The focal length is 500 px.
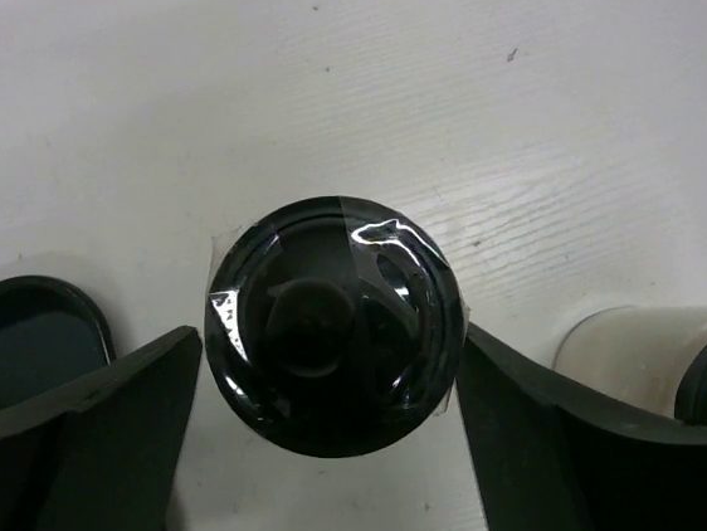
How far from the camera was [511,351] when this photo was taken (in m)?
0.115

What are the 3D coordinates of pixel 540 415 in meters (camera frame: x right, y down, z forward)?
(0.031, 0.025, 0.082)

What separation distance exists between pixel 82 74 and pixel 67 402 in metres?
0.216

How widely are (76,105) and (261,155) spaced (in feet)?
0.324

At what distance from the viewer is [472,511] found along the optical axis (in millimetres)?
215

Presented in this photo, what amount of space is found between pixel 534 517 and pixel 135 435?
0.078m

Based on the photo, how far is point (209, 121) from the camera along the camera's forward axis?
0.784 ft

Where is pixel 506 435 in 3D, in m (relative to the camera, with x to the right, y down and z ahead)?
(0.031, 0.034, 0.100)

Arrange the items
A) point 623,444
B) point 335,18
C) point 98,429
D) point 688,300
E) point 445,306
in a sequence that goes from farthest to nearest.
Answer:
point 335,18 > point 688,300 > point 445,306 > point 98,429 > point 623,444

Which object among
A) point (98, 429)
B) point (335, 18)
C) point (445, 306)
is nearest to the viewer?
point (98, 429)

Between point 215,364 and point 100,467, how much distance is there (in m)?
0.034

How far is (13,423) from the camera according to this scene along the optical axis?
76 millimetres

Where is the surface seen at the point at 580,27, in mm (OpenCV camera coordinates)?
(108, -113, 237)

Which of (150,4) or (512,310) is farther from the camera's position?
(150,4)

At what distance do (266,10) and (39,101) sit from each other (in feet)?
0.404

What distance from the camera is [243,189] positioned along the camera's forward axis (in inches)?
9.23

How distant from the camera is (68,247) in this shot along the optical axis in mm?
235

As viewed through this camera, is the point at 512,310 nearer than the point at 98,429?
No

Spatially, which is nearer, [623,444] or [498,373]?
[623,444]

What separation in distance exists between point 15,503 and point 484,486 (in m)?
0.094

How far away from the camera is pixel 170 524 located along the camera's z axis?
220 mm

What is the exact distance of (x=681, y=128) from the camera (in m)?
0.229

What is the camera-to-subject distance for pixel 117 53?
24.5 centimetres
